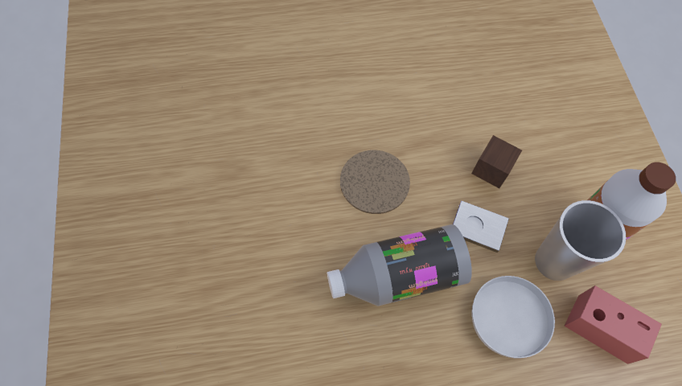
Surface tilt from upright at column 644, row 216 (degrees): 31°
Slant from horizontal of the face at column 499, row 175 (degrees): 90°
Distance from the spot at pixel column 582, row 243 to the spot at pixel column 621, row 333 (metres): 0.107 m
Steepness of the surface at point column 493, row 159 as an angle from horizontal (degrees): 0°
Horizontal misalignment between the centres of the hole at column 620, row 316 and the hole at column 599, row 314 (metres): 0.023 m
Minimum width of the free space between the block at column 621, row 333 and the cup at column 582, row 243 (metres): 0.018 m
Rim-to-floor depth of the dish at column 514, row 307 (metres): 0.013 m
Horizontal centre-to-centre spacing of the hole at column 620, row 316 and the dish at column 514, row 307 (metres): 0.108 m
